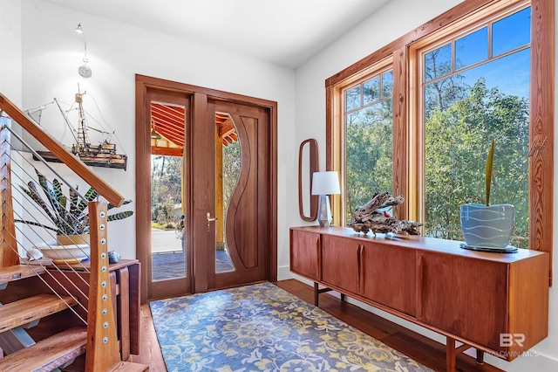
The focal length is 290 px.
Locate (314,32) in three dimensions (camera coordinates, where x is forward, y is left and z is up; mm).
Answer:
(3314, -401, 1738)

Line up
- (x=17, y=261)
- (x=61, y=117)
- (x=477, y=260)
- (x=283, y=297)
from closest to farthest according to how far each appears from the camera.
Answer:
(x=477, y=260), (x=17, y=261), (x=61, y=117), (x=283, y=297)

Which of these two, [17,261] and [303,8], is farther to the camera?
[303,8]

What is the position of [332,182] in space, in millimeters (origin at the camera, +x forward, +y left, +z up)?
(3150, -579, 33)

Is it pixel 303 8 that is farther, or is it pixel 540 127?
pixel 303 8

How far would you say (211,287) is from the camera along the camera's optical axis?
3.69 m

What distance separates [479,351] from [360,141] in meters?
2.14

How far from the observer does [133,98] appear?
10.5 feet

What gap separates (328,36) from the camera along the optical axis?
11.1 feet

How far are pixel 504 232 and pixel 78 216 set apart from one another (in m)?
2.72

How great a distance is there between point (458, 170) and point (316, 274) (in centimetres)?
158

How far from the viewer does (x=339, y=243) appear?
2660mm

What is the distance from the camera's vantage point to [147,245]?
10.8 feet

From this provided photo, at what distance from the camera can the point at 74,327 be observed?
185cm

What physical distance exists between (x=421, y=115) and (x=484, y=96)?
52cm

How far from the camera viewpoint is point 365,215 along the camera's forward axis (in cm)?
258

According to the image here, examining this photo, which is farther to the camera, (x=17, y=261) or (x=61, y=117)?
(x=61, y=117)

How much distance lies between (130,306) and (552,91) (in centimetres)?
308

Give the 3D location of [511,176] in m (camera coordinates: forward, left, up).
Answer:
(2.04, -1.63, 0.06)

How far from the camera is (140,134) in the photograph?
3.22m

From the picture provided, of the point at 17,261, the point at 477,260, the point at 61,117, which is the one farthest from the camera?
the point at 61,117

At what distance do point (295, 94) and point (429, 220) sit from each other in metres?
2.60

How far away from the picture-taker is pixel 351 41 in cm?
326
